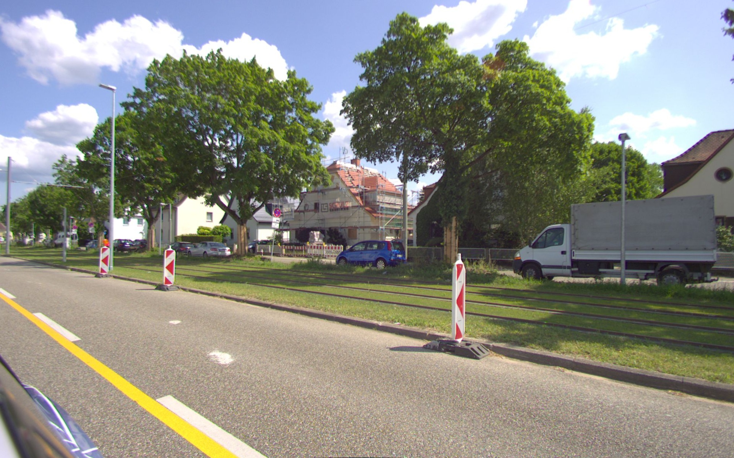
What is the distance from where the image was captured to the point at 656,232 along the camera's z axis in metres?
11.8

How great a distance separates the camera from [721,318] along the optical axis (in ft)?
24.4

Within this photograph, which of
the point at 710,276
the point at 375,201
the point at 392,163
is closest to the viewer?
the point at 710,276

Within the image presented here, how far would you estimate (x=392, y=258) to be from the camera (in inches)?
736

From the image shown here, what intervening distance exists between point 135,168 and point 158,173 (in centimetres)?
394

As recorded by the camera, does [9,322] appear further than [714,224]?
No

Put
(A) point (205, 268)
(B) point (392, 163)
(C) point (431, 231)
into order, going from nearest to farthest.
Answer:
(B) point (392, 163) → (A) point (205, 268) → (C) point (431, 231)

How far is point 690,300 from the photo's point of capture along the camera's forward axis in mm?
9373

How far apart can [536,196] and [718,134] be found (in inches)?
505

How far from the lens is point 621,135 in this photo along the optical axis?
11533 millimetres

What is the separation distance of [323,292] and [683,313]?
8383 millimetres

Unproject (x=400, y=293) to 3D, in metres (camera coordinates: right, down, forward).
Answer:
(1.10, 1.79, 10.70)

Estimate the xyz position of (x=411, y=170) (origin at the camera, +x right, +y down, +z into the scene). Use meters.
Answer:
(2.53, -2.82, 19.29)

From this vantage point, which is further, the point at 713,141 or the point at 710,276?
the point at 713,141

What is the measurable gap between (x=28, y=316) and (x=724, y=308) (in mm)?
14615

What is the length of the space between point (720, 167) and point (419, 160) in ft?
54.1

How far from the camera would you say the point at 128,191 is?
125ft

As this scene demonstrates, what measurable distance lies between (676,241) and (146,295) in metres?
15.3

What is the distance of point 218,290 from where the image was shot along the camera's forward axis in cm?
1072

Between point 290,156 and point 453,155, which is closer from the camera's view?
point 453,155

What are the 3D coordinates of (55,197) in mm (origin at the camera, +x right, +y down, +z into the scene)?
(-46396, -4436, 57802)

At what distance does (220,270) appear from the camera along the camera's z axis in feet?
65.1

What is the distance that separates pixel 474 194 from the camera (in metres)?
23.0
